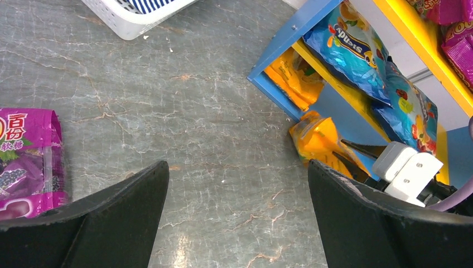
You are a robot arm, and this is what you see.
Prompt: Suppose a robot drags the yellow board at (418, 30) a little to the right. Relative to the image, is that away from the centre or toward the centre?
Response: Away from the centre.

Prompt: Should the camera pan left to bring the yellow board at (418, 30) to the centre of the shot?
Response: No.

